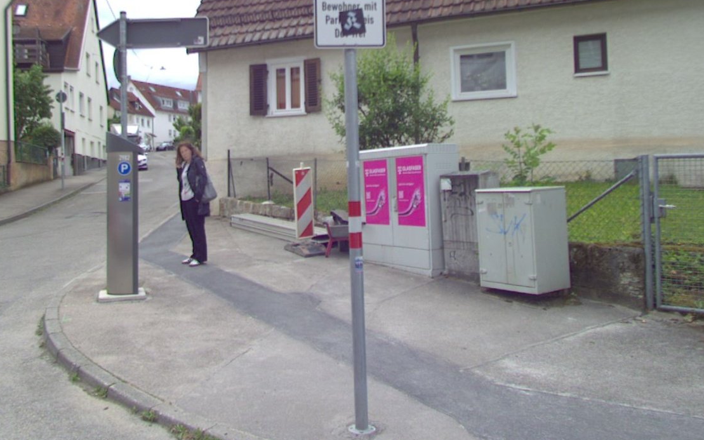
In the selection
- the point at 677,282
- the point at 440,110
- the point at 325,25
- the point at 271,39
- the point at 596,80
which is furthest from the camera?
the point at 271,39

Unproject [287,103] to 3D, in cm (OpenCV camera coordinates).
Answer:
(-143, -251, 1390)

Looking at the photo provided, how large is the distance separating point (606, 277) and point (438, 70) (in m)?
7.23

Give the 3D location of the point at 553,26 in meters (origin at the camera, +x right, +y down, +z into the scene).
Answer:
(3.80, -3.59, 12.31)

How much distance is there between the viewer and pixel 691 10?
11.7 meters

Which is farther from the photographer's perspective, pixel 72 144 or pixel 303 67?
pixel 72 144

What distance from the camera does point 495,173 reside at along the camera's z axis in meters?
7.24

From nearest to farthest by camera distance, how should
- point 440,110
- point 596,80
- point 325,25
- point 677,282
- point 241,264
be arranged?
point 325,25 < point 677,282 < point 241,264 < point 440,110 < point 596,80

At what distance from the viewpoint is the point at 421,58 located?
42.3ft

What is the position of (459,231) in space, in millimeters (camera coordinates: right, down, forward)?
(1216, 116, 7481)

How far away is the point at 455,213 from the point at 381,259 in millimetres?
1377

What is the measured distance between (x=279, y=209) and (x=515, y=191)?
603 centimetres

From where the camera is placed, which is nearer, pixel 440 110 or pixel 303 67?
pixel 440 110

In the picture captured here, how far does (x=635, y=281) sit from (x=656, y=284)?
18 cm

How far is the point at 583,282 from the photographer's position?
6.79 metres

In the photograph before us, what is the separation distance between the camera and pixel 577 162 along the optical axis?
12265mm

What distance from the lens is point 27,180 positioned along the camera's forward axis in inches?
916

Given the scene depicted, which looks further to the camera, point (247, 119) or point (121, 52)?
point (247, 119)

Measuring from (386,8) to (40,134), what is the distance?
105 ft

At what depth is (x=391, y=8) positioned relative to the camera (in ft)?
12.1

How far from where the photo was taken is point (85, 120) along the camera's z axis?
38892 mm

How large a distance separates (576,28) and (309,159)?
578 centimetres

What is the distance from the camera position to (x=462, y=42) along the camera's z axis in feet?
41.8
